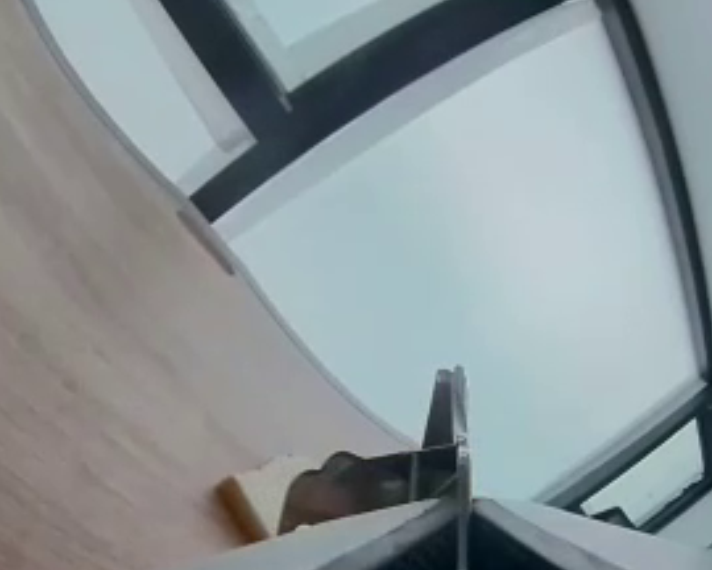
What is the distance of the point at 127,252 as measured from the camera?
41.6cm

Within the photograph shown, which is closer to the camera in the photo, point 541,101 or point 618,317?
point 541,101

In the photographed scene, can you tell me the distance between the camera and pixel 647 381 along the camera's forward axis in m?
1.272

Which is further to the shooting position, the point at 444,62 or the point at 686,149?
the point at 686,149

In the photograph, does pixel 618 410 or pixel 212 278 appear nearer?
pixel 212 278

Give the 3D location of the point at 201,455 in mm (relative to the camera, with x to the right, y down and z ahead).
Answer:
(-136, 142, 329)

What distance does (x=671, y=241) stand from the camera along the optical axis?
3.438 ft

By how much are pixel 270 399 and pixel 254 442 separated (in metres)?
0.082

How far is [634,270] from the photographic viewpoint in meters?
1.080

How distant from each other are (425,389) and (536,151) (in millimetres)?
762

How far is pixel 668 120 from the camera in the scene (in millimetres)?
852

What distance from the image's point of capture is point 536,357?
3.853 feet

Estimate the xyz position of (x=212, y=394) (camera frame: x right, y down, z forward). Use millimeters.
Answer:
(-146, 107, 397)

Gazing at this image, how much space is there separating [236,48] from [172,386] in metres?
0.715

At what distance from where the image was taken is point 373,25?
0.811m

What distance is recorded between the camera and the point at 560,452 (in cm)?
136.2

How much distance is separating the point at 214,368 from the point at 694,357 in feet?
5.806

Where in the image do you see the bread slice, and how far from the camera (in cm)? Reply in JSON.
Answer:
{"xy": [259, 500], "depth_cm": 31.4}

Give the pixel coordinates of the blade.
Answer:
(462, 457)
